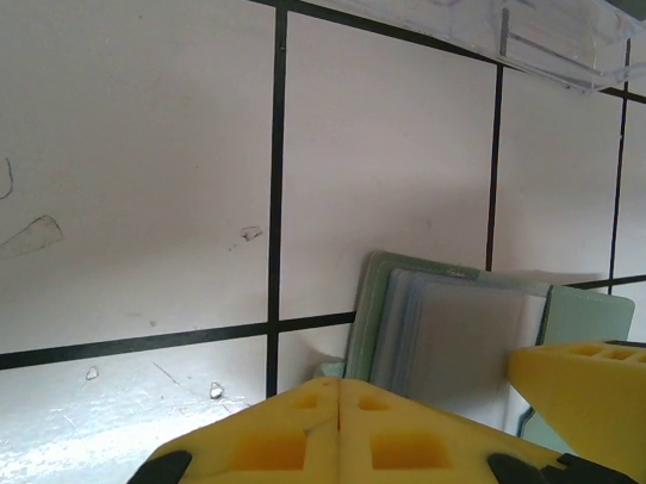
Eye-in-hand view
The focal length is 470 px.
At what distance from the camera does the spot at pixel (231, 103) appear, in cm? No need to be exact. 14 cm
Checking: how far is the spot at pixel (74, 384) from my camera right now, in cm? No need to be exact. 12 cm
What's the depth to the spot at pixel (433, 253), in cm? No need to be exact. 18 cm
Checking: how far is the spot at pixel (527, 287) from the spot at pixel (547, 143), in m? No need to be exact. 0.07 m
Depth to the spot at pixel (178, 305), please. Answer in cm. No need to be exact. 13 cm
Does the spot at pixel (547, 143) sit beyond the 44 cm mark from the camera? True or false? False
